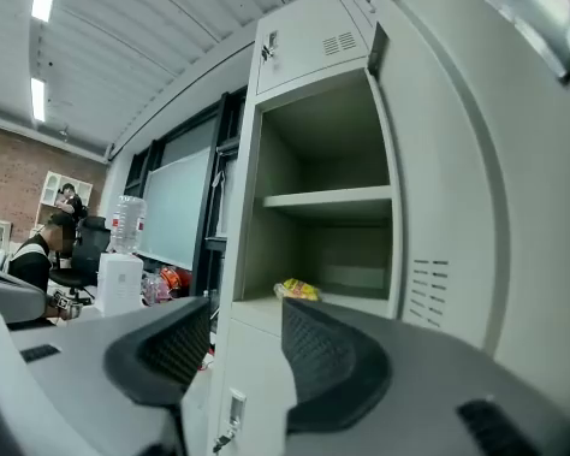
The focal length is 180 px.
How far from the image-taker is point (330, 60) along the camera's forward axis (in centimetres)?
27.9

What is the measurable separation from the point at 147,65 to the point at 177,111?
0.671 meters

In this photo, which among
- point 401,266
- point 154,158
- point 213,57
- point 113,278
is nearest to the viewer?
point 401,266

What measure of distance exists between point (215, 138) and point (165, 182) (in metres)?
1.076

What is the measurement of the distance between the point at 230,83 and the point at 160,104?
1.059 meters

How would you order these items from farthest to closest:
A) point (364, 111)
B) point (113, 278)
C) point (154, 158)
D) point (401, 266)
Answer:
1. point (154, 158)
2. point (113, 278)
3. point (364, 111)
4. point (401, 266)

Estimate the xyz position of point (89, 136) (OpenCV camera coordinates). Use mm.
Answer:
(-3890, -1813, 2048)

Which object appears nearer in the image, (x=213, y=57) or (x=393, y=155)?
(x=393, y=155)

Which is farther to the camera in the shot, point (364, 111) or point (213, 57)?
point (213, 57)

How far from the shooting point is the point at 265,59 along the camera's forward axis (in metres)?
0.332

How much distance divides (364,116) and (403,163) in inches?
9.84

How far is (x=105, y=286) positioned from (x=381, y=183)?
5.324ft

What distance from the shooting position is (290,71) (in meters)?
0.320

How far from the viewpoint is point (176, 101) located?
5.084 ft

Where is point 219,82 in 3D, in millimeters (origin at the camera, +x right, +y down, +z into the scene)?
(-588, -1437, 1368)

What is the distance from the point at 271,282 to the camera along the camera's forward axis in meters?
0.433

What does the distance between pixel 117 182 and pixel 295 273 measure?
376.1cm

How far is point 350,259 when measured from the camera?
609 millimetres

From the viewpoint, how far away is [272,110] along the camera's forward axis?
1.190ft

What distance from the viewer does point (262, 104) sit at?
35.0cm

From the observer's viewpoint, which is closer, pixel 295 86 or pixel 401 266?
pixel 401 266

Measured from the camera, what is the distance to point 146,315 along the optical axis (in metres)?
0.065

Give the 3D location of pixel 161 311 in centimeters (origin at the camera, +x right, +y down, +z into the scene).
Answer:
(-6.0, 4.5, 7.5)
